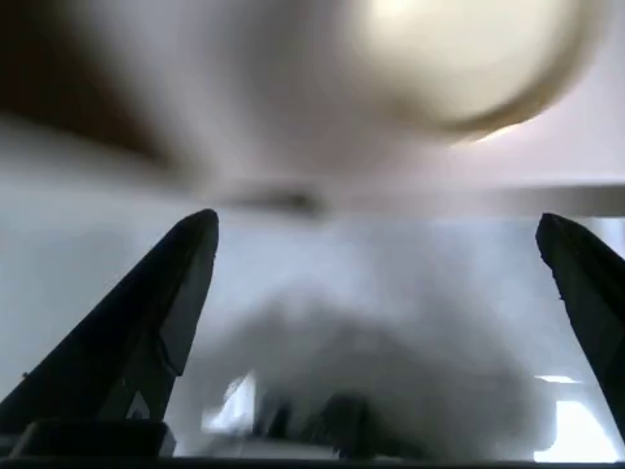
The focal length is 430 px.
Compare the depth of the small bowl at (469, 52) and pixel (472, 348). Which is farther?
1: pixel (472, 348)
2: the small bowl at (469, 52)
1: pixel (472, 348)
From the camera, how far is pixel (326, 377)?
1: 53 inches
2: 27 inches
2: 27 inches
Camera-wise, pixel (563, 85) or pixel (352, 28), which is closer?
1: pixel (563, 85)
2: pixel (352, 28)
1: pixel (563, 85)
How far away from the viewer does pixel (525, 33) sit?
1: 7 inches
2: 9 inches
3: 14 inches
2: 9 inches
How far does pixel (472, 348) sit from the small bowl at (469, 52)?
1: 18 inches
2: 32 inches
1: 18 inches
